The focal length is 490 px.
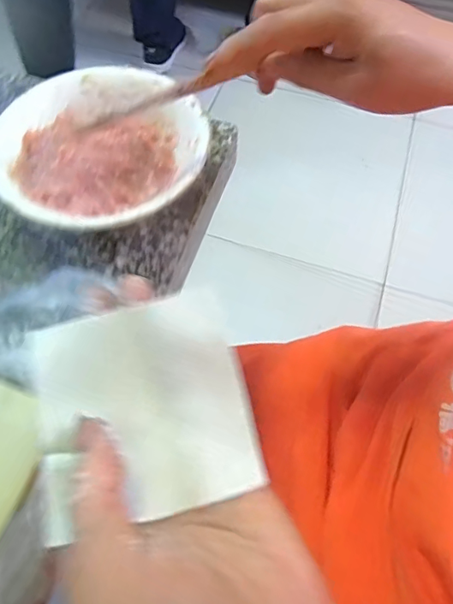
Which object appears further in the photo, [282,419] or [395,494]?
[282,419]

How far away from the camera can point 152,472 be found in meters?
0.201

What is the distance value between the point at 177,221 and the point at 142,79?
113 millimetres

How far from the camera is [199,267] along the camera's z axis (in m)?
1.232

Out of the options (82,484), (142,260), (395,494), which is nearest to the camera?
(82,484)

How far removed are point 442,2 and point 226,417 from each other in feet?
5.315

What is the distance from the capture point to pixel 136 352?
199mm

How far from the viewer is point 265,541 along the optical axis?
19.0 cm

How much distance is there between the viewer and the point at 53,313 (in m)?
0.318

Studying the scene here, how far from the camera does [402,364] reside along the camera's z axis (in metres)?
0.486

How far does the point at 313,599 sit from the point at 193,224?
0.792 feet

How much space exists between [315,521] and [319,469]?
0.141 ft

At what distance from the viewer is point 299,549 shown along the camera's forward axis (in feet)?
0.628

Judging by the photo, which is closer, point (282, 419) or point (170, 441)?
point (170, 441)

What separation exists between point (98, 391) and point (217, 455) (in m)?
0.053

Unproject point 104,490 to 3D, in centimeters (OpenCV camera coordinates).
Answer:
(-4.0, 6.1, 17.2)

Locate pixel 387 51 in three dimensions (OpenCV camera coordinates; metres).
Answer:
(0.083, -0.130, 0.238)

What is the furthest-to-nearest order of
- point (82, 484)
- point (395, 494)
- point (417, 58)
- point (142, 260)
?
point (395, 494) > point (142, 260) > point (417, 58) > point (82, 484)

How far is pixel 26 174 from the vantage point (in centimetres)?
32.0

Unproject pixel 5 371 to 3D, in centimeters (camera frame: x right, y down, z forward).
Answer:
(-13.2, 4.0, 30.4)

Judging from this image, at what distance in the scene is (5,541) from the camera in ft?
0.784

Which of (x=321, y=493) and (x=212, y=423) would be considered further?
(x=321, y=493)

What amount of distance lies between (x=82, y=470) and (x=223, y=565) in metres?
0.058
